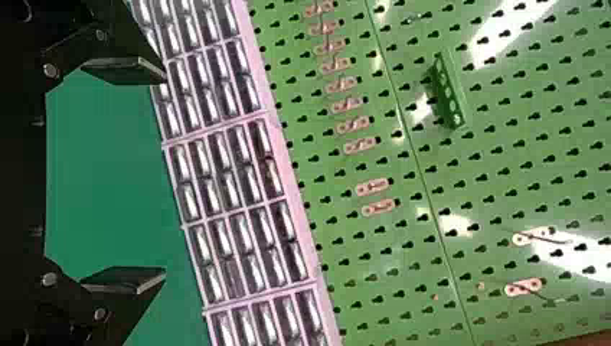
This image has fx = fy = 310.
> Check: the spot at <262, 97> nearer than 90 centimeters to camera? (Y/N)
Y
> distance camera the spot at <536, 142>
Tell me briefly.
67.7 centimeters from the camera.
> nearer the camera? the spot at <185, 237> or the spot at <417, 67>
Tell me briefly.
The nearer one is the spot at <185, 237>.
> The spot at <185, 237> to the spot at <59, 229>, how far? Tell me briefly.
Approximately 25.9 centimeters.
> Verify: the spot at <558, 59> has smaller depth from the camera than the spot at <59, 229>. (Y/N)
N
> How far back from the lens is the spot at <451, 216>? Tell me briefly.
That's 69.1 centimeters.
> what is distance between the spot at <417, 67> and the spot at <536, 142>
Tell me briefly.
approx 30.9 centimeters
